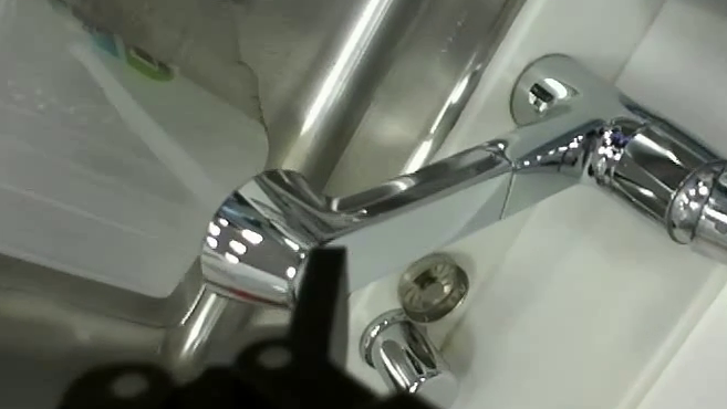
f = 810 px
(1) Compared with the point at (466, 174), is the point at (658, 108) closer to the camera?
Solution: no
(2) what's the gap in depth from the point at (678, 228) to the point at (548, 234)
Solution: 154 mm more distance.
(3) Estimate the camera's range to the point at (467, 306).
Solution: The camera is 605 mm from the point at (467, 306).
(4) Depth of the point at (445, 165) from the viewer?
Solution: Approximately 381 mm.
